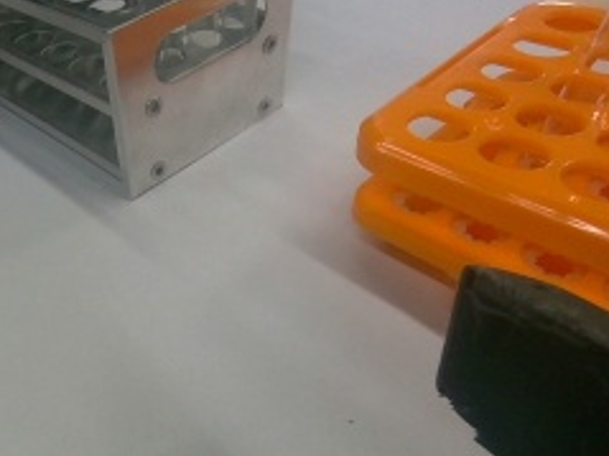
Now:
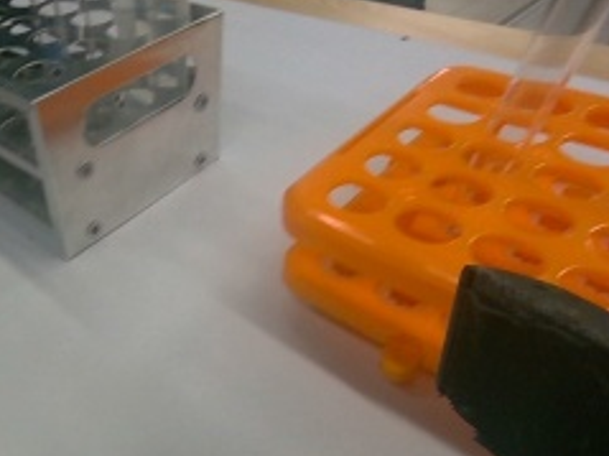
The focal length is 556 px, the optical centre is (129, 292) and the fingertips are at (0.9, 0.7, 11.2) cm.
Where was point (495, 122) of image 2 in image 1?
[588, 56]
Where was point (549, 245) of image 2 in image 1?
out of view
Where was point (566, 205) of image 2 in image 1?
out of view
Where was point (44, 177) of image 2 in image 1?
[113, 112]
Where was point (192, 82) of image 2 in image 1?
[261, 24]
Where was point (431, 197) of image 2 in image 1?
[517, 127]
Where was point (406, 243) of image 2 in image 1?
[489, 172]
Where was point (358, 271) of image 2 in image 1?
[435, 204]
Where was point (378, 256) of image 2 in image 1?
[458, 186]
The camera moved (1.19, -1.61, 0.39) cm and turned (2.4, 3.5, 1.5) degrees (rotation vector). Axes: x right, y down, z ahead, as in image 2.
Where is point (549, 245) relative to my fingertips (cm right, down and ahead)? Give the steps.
Same point in image 1: out of view, so can't triangulate
Depth by eye ~ 15.2 cm
Right of the camera = (x - centre x) * depth / focal length = (549 - 129) * 15.2 / 556 = 11.5 cm
Down from the camera = (y - centre y) * depth / focal length = (245 - 292) * 15.2 / 556 = -1.3 cm
From the fingertips = (right, down, depth) - fingertips = (11.5, -1.3, 15.2) - (0.9, 0.7, 11.2) = (10.6, -2.0, 4.0) cm
Between the fingers? no
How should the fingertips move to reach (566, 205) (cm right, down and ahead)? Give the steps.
Same point in image 1: out of view, so can't triangulate
Depth by eye ~ 16.2 cm
Right of the camera ~ 12.9 cm
Down from the camera ~ -2.6 cm
From the fingertips = (right, down, depth) - fingertips = (12.9, -2.6, 16.2) - (0.9, 0.7, 11.2) = (12.0, -3.3, 5.0) cm
Between the fingers? no
